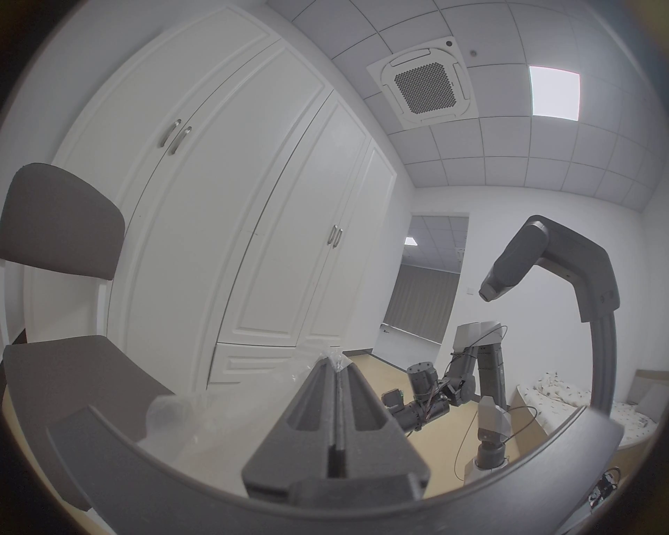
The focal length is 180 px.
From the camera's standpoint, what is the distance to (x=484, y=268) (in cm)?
184.2

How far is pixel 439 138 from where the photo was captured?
5.501ft

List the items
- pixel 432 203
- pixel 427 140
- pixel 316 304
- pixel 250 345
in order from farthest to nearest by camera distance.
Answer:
pixel 432 203 → pixel 427 140 → pixel 316 304 → pixel 250 345

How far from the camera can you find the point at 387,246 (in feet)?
8.073

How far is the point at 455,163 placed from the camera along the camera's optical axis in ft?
6.315

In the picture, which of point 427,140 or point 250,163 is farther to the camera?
point 427,140

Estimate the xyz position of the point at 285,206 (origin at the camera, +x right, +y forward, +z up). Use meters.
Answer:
(-0.198, 0.707, 0.255)

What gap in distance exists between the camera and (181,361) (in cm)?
49.0

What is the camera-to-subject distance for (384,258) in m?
2.456

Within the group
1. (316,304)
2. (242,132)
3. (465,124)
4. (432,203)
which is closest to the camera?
(242,132)

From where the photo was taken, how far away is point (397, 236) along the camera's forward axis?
2597 millimetres

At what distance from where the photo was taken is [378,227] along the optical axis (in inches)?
46.94

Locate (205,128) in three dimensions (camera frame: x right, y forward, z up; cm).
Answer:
(-42.6, 42.2, 46.6)

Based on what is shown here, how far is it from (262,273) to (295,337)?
38.5 centimetres

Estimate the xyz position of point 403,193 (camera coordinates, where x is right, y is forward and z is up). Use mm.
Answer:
(1062, 2528, 1152)

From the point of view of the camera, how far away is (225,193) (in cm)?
53.2

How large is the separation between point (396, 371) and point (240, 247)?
242.9cm

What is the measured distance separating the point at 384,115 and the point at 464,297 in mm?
2438

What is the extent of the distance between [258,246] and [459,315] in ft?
7.583

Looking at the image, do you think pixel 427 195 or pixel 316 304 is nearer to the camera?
pixel 316 304

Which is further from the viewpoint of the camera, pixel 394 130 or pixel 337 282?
pixel 394 130

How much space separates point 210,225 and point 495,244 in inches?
109.07

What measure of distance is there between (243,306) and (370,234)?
86.8 centimetres
